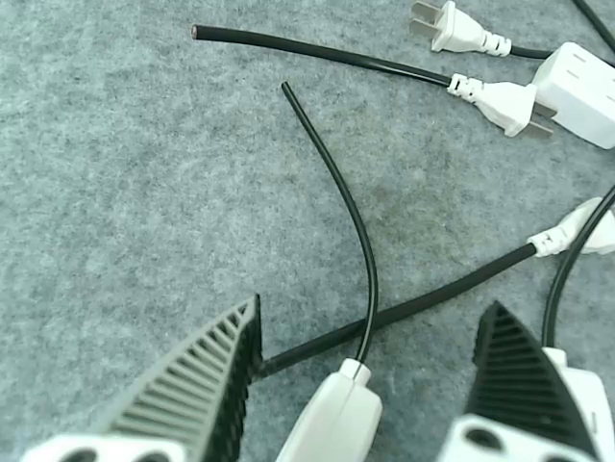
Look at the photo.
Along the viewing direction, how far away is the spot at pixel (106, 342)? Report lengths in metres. roughly 0.15 metres
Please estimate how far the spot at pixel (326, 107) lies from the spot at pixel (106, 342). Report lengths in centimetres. roughly 13 centimetres
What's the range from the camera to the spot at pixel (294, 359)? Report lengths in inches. roughly 6 inches
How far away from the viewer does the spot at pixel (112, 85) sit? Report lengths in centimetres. roughly 19 centimetres
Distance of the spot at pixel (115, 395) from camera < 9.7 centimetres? nope
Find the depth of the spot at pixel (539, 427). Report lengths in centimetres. roughly 8 centimetres
